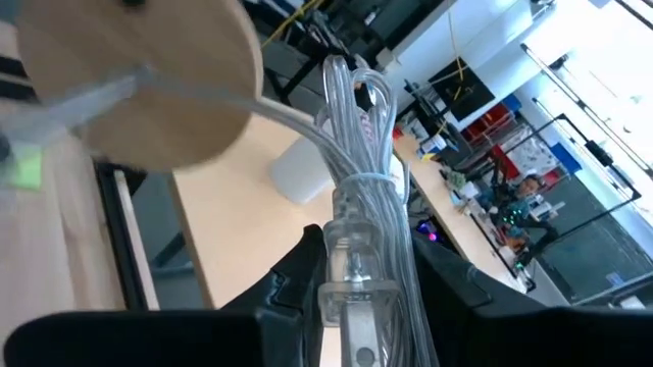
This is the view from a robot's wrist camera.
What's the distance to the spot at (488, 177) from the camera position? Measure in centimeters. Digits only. 324.6
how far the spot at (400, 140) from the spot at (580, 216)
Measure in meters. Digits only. 2.468
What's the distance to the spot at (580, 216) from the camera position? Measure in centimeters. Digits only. 346.8
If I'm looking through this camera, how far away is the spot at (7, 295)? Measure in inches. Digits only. 14.6
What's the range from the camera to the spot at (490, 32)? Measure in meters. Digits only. 4.639
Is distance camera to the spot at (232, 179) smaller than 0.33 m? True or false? false
